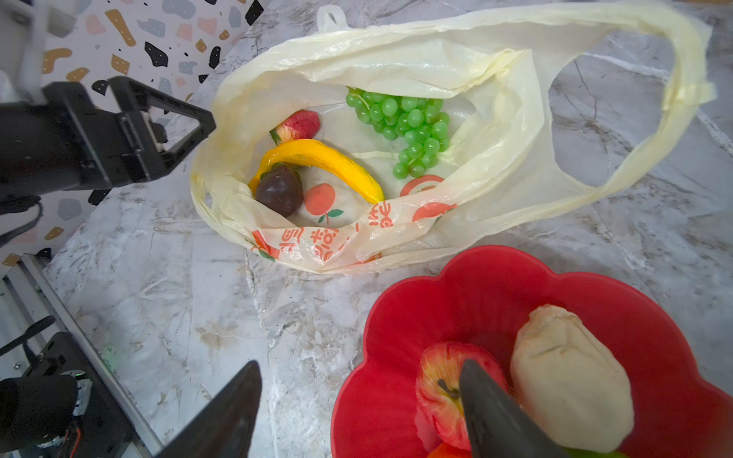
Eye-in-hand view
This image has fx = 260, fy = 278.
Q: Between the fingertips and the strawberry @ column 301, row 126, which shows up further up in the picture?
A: the strawberry @ column 301, row 126
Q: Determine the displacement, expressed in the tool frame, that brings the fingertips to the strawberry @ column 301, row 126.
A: 86 mm to the left, 46 mm up and 316 mm forward
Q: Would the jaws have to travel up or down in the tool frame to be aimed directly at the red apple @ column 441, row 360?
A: down
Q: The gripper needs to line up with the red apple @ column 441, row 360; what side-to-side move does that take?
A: 54 mm to the right
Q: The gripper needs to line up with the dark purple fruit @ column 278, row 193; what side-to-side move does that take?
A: 99 mm to the left
